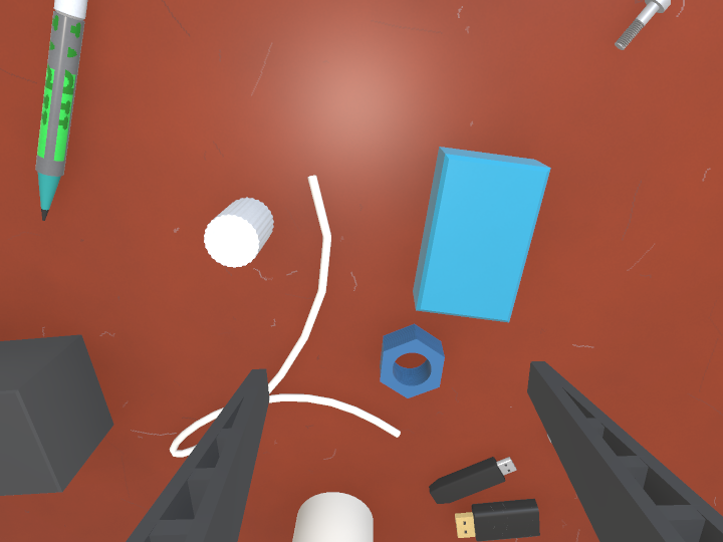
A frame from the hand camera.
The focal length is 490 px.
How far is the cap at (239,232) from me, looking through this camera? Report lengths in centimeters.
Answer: 17.4 centimeters
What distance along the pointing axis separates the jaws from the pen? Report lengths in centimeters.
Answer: 7.5 centimeters
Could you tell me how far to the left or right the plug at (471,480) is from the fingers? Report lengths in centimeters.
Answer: right 4.4 centimeters
